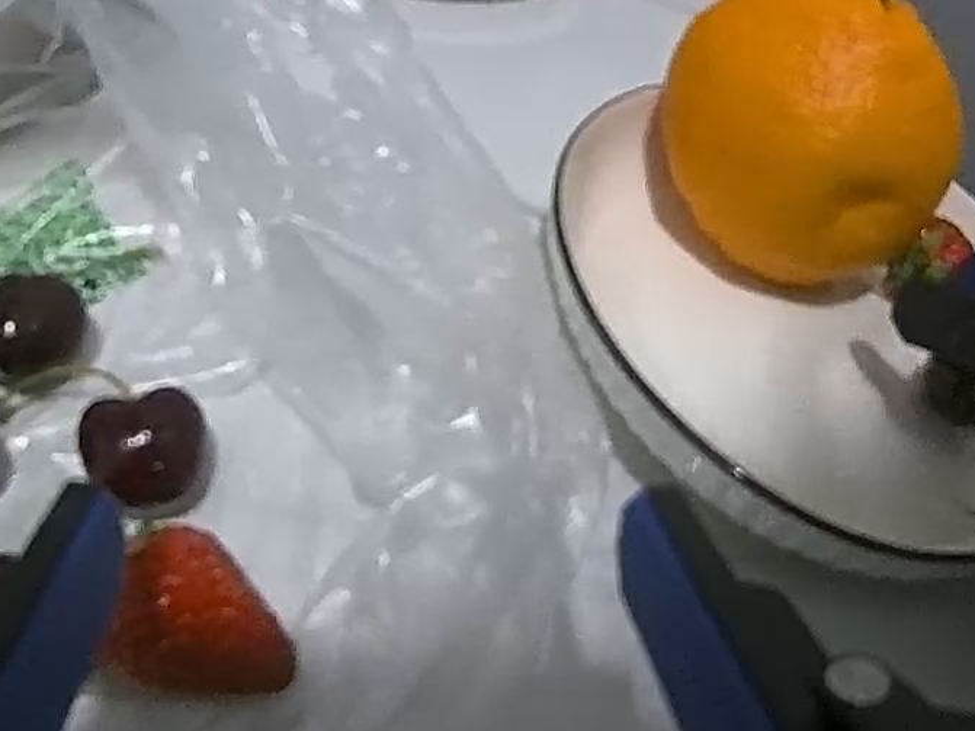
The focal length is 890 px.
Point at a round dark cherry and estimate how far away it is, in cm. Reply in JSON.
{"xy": [34, 317], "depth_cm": 19.8}
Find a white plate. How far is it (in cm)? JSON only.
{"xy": [785, 410], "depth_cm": 22.3}
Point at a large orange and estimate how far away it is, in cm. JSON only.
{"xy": [808, 101], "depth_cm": 20.7}
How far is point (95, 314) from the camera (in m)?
0.227
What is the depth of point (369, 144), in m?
0.187
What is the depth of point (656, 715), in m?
0.169
